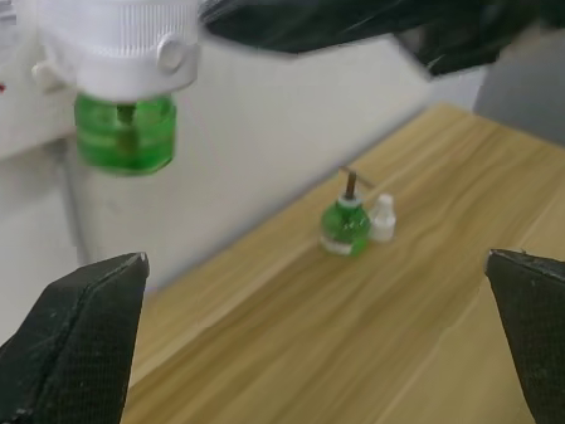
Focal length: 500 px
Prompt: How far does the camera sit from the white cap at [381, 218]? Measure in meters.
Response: about 0.441 m

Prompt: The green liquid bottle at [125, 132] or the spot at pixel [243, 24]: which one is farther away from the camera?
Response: the green liquid bottle at [125, 132]

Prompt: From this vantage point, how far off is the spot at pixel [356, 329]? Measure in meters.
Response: about 0.367 m

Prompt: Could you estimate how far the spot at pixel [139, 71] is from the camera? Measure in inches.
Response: about 6.7 in

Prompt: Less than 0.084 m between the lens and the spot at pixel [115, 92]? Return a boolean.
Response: false

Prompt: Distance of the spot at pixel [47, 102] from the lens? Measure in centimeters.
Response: about 21.0 cm

